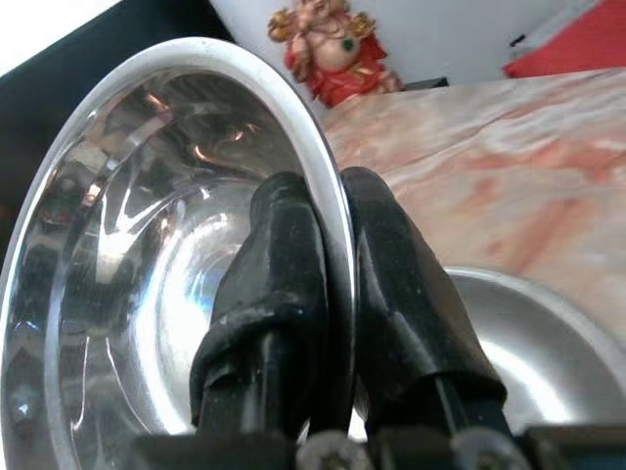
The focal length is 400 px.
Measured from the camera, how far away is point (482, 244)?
0.920 ft

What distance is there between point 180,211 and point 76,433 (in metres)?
0.085

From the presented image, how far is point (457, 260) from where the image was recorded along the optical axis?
28.2 centimetres

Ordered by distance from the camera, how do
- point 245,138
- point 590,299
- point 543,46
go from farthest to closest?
point 543,46
point 590,299
point 245,138

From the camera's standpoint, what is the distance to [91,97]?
130mm

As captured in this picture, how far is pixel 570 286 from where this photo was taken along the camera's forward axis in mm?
210

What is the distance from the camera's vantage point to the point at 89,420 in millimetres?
141

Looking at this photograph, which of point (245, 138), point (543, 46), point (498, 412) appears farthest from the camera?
point (543, 46)

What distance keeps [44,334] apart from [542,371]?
0.207 metres

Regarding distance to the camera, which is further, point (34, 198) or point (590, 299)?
point (590, 299)

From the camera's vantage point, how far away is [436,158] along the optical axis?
42.6 cm

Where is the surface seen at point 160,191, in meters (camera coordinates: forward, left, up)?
(0.147, 0.056, 0.014)

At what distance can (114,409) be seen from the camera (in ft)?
0.475

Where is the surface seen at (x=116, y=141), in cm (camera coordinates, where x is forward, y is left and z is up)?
(13.7, 6.8, 3.1)

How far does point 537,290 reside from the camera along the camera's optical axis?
0.636 feet

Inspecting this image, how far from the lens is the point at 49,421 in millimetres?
136

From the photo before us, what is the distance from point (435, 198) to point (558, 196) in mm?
108

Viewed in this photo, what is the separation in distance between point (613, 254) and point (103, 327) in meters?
0.254

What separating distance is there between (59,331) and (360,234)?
0.138 metres

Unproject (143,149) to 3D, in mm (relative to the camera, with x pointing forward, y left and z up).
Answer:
(140, 60, 28)

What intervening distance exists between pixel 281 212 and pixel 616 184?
0.275m

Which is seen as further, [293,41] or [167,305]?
[293,41]

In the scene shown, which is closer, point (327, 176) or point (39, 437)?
point (327, 176)
